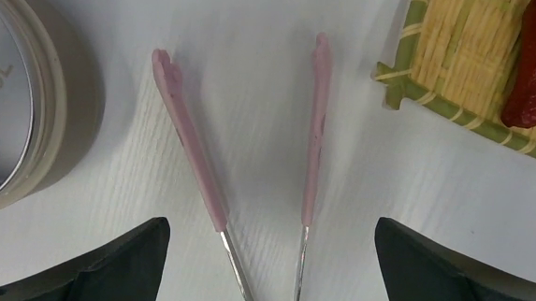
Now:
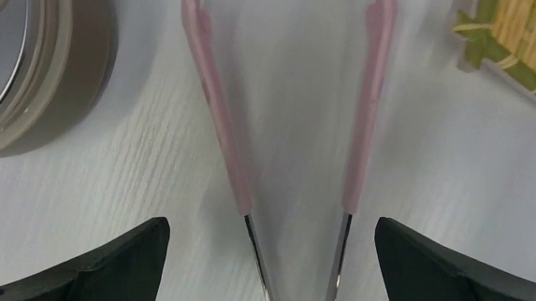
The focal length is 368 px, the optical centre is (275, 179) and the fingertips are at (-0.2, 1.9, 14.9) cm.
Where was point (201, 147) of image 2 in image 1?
[182, 175]
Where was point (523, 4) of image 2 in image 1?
[438, 46]
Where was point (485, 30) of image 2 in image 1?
[402, 76]
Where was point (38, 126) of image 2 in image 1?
[53, 169]
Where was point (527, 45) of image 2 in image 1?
[443, 81]
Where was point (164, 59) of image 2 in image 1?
[144, 105]
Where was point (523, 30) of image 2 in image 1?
[440, 68]
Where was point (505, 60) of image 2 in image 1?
[424, 97]
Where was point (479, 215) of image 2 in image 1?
[417, 218]
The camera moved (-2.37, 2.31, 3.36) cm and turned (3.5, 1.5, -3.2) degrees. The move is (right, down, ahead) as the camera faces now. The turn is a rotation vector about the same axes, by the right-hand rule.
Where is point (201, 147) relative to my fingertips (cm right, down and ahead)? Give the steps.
Match in image 1: (182, 175)
Lens distortion: small
With the camera's turn undone = (182, 175) rotated by (-3.5, -1.5, 3.2) degrees = (171, 192)
Disparity in y = 192 - 147 = 45 px
Pixels from centre = 192 - 179 = 13 px
Depth = (focal length * move down - pixels from centre * move ahead) / disparity = (368 * 2.31 - 13 * 3.36) / 45 = (850.08 - 43.68) / 45 = 806.4 / 45 = 17.9 cm
Right of the camera = (x - centre x) * depth / focal length = (201 - 275) * 17.9 / 368 = -3.6 cm
Down from the camera = (y - centre y) * depth / focal length = (147 - 179) * 17.9 / 368 = -1.6 cm
Offset = (right, down, depth) - fingertips = (-3.6, -1.6, 17.9) - (-0.2, 1.9, 14.9) = (-3.4, -3.5, 3.0) cm
Between the fingers? no
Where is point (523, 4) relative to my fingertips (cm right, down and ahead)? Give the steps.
Match in image 1: (438, 46)
Lens distortion: small
With the camera's turn undone = (438, 46) rotated by (-3.5, -1.5, 3.2) degrees = (430, 81)
Disparity in x = 430 - 523 = -93 px
Pixels from centre = 430 - 275 = 155 px
Depth = (focal length * move right - pixels from centre * move ahead) / disparity = (368 * (-2.37) - 155 * 3.36) / (-93) = (-872.16 - 520.8) / (-93) = -1392.96 / (-93) = 15.0 cm
Right of the camera ~ 10.3 cm
Down from the camera ~ -7.2 cm
Offset = (right, down, depth) - fingertips = (10.3, -7.2, 15.0) - (-0.2, 1.9, 14.9) = (10.5, -9.1, 0.1) cm
Between the fingers? no
